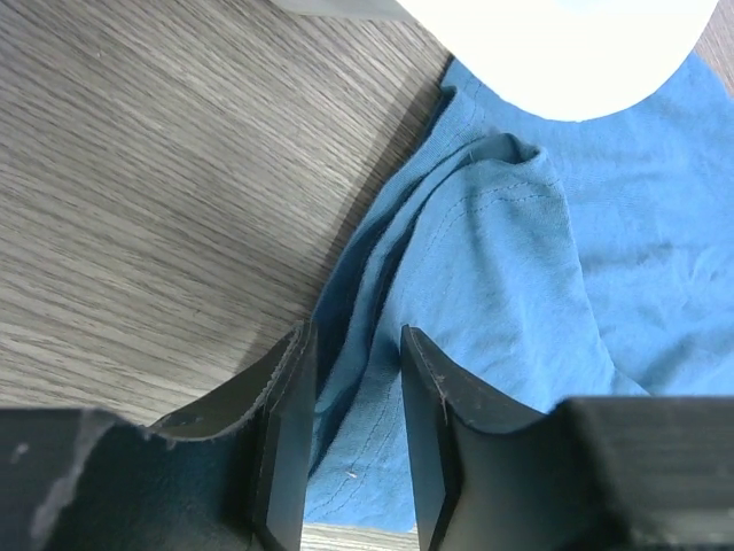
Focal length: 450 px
please estimate depth for the point at (177, 294)
Use cm.
14.0 cm
Give me the depth of the point at (582, 87). Use cm.
6.6 cm
I'd like the distance from the camera to the point at (80, 351). Use cm.
12.9 cm
The point at (476, 325) or the point at (406, 243), which one's closer?
the point at (406, 243)
